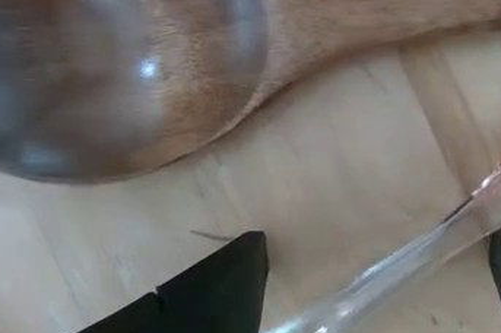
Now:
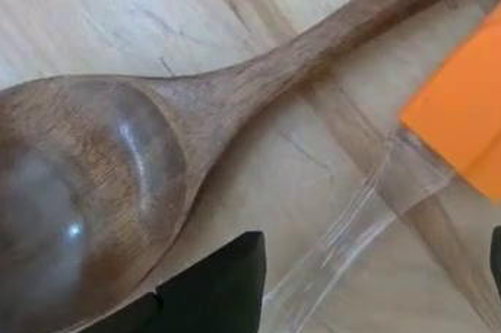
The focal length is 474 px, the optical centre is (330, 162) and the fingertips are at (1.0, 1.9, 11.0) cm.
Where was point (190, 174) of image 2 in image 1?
[265, 77]
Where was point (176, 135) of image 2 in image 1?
[267, 29]
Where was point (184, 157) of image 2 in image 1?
[267, 56]
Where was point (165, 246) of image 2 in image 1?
[209, 138]
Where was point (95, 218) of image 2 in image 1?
[135, 77]
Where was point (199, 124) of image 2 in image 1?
[298, 30]
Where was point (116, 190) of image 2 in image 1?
[170, 57]
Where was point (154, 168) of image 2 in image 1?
[224, 53]
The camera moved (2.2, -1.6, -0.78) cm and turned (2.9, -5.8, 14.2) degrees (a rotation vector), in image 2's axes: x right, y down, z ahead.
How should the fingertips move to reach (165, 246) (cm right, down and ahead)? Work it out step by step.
In image 1: (209, 138)
Lens distortion: small
Without the rotation = (209, 138) rotated by (-2.9, 5.8, -14.2) degrees = (259, 186)
Shift in x = 259 - 165 = 94 px
Pixels from centre = 259 - 330 = -71 px
Depth = (focal length * move right - pixels from centre * move ahead) / shift = (474 * 2.2 - (-71) * (-0.78)) / 94 = (1042.8 - 55.38) / 94 = 987.42 / 94 = 10.5 cm
Right of the camera = (x - centre x) * depth / focal length = (165 - 330) * 10.5 / 474 = -3.7 cm
Down from the camera = (y - centre y) * depth / focal length = (246 - 162) * 10.5 / 474 = 1.9 cm
Offset = (right, down, depth) - fingertips = (-3.7, 1.9, 10.5) - (1.0, 1.9, 11.0) = (-4.7, 0.0, -0.5) cm
Would the fingertips close on that exact spot? maybe
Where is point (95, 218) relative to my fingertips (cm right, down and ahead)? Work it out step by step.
In image 1: (135, 77)
Lens distortion: small
Without the rotation = (135, 77) rotated by (-2.9, 5.8, -14.2) degrees = (178, 146)
Shift in x = 178 - 95 = 83 px
Pixels from centre = 178 - 330 = -152 px
Depth = (focal length * move right - pixels from centre * move ahead) / shift = (474 * 2.2 - (-152) * (-0.78)) / 83 = (1042.8 - 118.56) / 83 = 924.24 / 83 = 11.1 cm
Right of the camera = (x - centre x) * depth / focal length = (95 - 330) * 11.1 / 474 = -5.5 cm
Down from the camera = (y - centre y) * depth / focal length = (218 - 162) * 11.1 / 474 = 1.3 cm
Offset = (right, down, depth) - fingertips = (-5.5, 1.3, 11.1) - (1.0, 1.9, 11.0) = (-6.5, -0.6, 0.1) cm
Would the fingertips close on that exact spot? no
